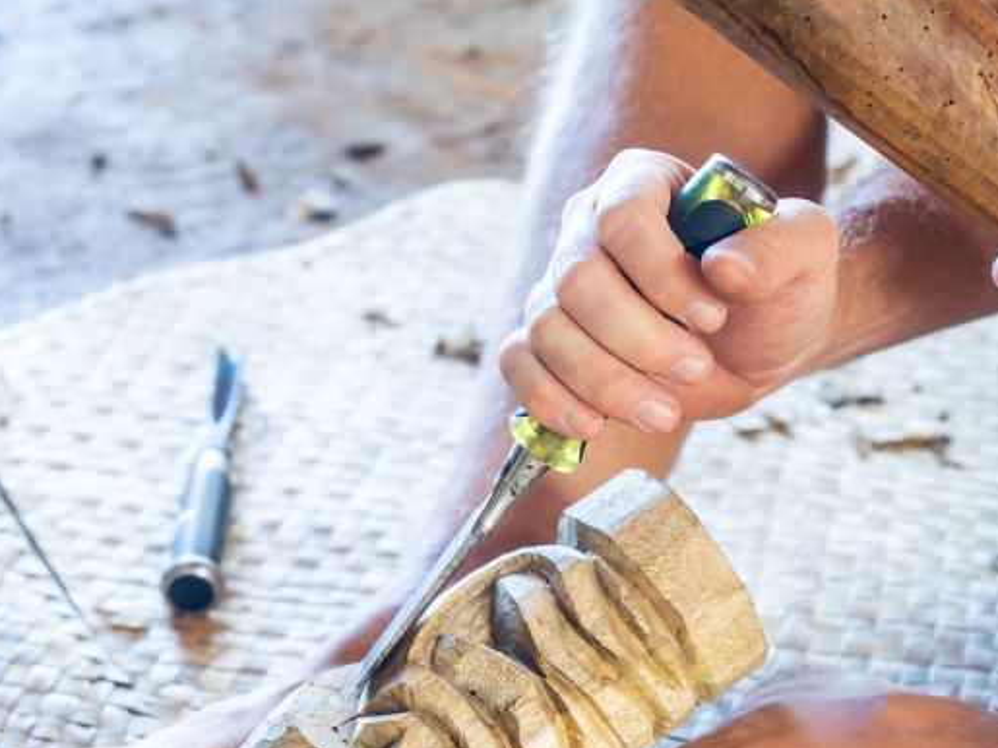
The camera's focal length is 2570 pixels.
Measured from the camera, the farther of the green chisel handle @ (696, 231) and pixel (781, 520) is pixel (781, 520).
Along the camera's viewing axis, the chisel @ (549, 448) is ninety-three centimetres out.
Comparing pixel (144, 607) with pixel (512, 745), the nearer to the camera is pixel (512, 745).
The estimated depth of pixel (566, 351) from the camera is ninety-two centimetres.
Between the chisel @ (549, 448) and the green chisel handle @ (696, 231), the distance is ten centimetres.
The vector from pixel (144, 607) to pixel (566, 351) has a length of thirty-five centimetres.
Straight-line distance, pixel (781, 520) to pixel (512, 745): thirty-three centimetres.
